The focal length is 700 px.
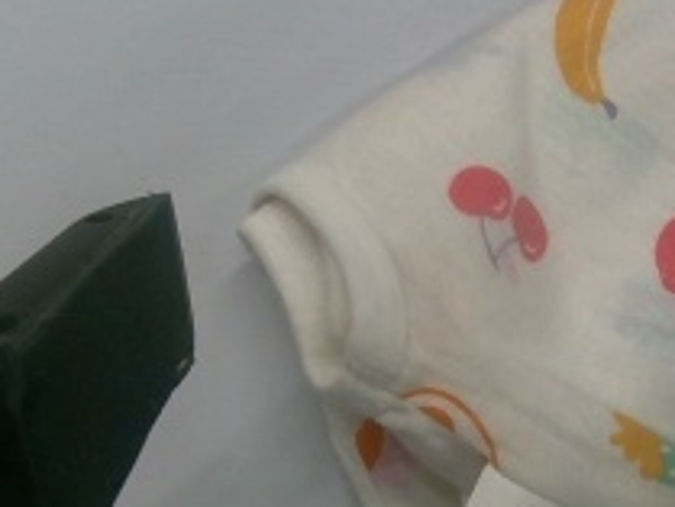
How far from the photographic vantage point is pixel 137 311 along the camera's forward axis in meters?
0.093

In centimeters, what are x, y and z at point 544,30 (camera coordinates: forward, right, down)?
(17.3, 5.1, -5.5)

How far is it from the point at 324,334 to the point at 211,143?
70 mm

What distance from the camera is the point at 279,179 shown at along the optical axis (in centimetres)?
15.2

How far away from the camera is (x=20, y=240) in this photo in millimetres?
172

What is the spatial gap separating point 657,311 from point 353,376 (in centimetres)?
7.5

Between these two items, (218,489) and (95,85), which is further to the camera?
(95,85)

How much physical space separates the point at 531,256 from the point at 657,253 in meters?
0.032

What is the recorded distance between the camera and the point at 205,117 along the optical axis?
185mm

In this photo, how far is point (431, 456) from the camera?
0.127 m

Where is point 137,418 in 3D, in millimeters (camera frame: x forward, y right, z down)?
(91, -26, 21)

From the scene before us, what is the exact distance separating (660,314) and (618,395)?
2.9 centimetres

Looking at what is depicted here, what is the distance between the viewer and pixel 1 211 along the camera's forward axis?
0.175 meters

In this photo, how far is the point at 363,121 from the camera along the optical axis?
0.525ft

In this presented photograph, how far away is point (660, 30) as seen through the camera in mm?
174

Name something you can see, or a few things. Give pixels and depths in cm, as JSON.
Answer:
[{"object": "banana", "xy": [589, 20], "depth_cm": 17.4}, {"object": "neckband", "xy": [321, 282], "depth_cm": 14.1}]

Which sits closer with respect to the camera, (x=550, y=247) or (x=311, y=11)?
(x=550, y=247)
